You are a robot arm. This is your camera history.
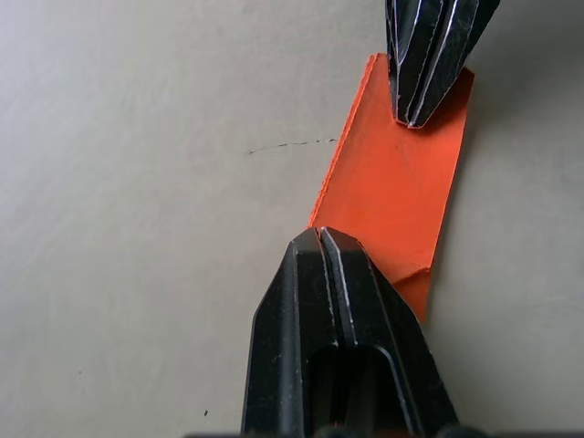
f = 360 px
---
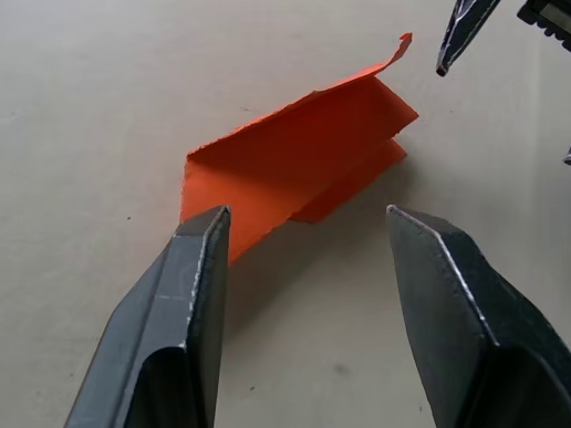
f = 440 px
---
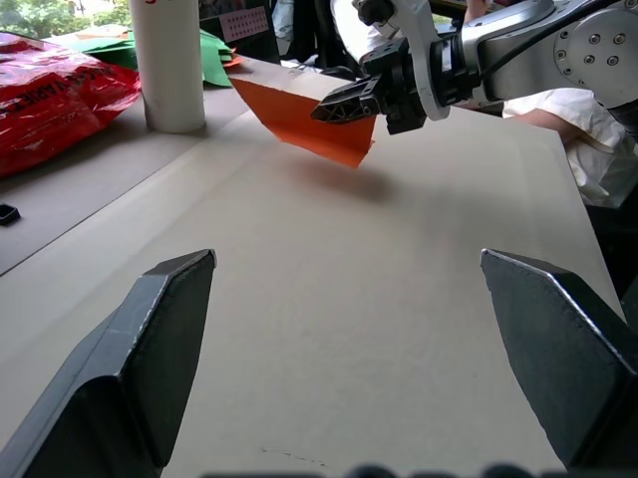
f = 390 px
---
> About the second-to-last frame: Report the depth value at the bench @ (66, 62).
about 185 millimeters
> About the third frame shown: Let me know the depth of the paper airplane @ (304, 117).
about 379 millimeters
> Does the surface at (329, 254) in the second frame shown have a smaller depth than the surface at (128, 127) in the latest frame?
yes
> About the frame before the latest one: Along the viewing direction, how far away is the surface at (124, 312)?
about 64 millimeters
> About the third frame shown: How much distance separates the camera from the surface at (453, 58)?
about 302 millimeters
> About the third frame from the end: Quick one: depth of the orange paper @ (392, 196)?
about 110 millimeters
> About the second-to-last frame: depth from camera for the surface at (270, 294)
about 154 millimeters
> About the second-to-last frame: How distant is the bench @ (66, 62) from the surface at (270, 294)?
about 134 millimeters
